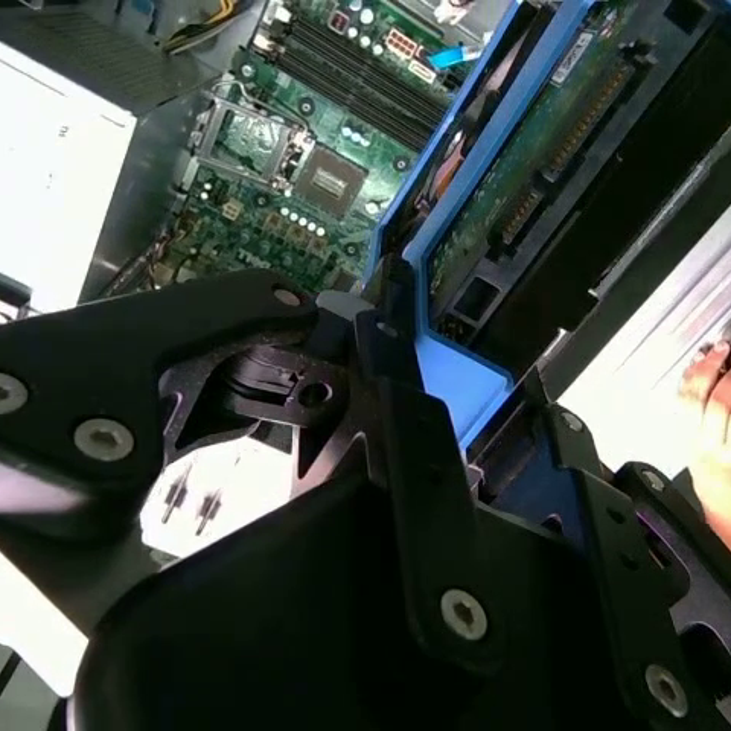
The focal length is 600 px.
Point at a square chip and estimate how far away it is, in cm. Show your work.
Pixel: (329, 183)
Edge pixels: (304, 167), (355, 196)
Apparent span = √((355 − 304)² + (196 − 167)²) = 59 px
True span ≈ 4.0 cm
Depth = focal length × true span ÷ apparent span = 600 × 4.0 ÷ 59 = 40.7 cm
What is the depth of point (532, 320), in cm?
13.5
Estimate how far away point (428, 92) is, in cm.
39.8
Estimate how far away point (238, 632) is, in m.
0.060
